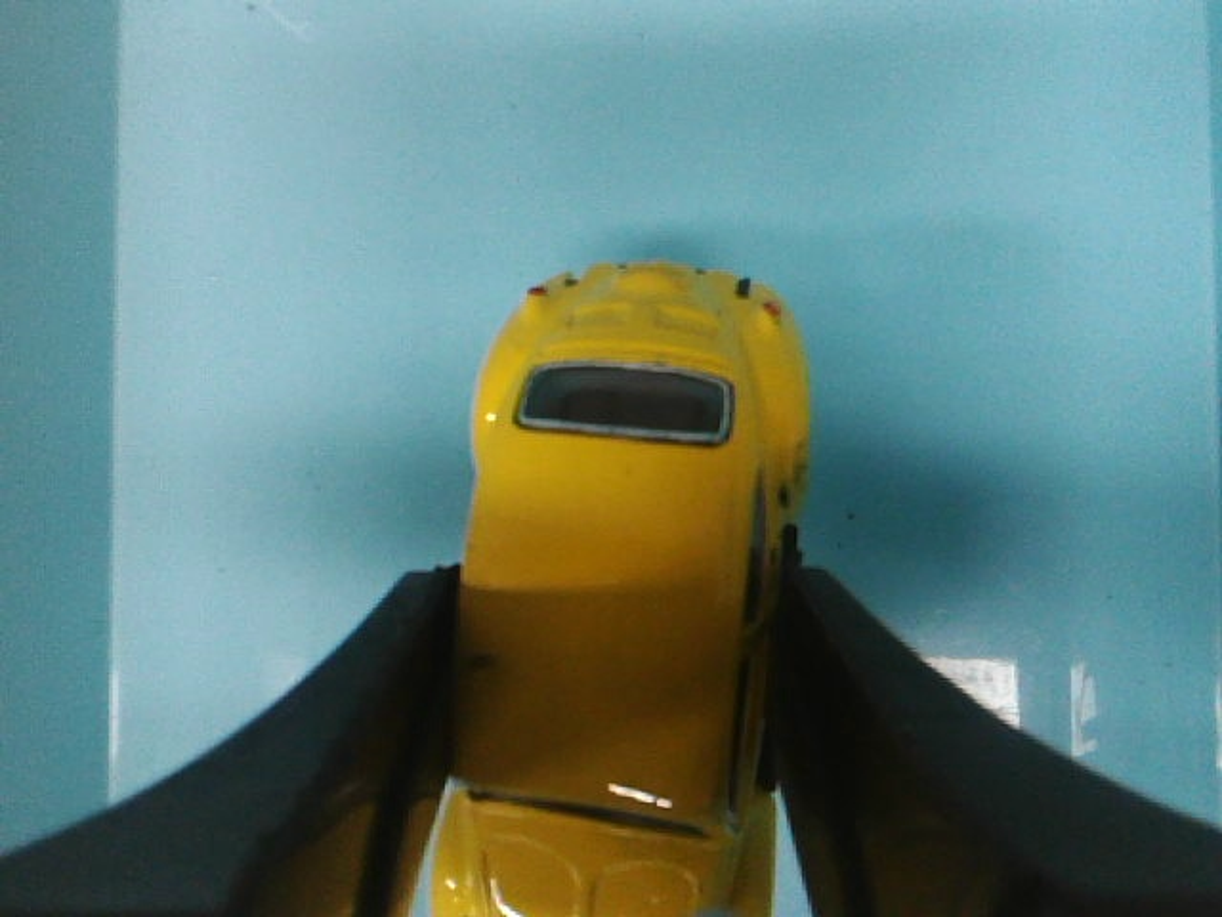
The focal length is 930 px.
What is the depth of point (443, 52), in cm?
19.7
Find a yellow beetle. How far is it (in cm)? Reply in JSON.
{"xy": [642, 419], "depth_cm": 11.2}
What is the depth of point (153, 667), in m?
0.201
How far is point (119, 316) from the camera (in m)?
0.204
